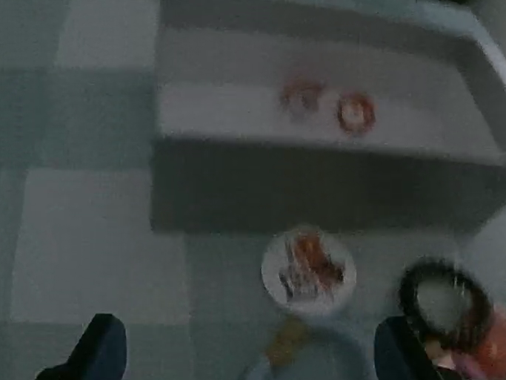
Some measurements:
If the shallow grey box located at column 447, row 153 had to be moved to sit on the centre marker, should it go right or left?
left
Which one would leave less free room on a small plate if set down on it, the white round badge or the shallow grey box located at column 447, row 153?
the shallow grey box
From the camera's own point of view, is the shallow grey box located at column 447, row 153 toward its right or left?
right
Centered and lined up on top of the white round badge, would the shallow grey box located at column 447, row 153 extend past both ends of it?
yes
